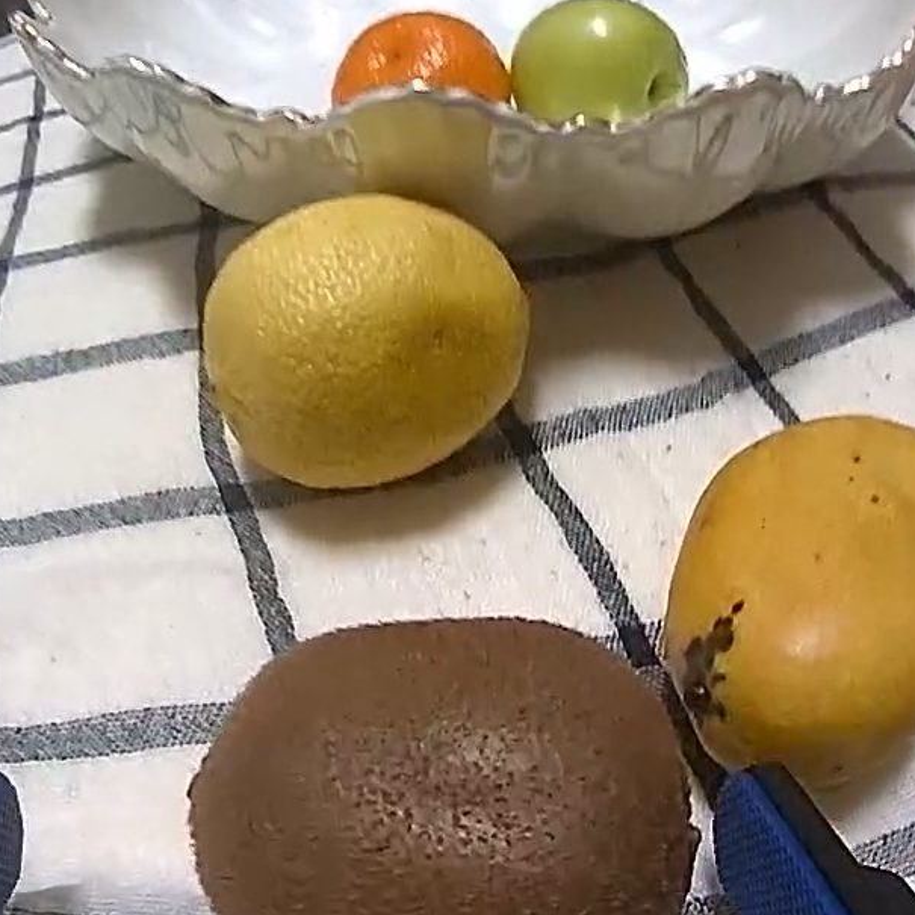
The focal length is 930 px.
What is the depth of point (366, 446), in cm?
16.1
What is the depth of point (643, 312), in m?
0.214
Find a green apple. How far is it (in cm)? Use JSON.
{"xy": [601, 58], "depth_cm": 21.2}
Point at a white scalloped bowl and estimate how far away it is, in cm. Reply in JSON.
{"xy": [197, 38], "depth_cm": 29.7}
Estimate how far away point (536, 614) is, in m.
0.164
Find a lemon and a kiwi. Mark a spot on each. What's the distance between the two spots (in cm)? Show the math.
Lemon: pixel (365, 331), depth ≈ 15.0 cm
Kiwi: pixel (440, 823), depth ≈ 9.2 cm
Gap in the image plane ≈ 6.2 cm
Depth gap = 15.0 - 9.2 = 5.8 cm
Distance = √(gap in the image plane² + depth gap²) = √(6.2² + 5.8²) = 8.5 cm
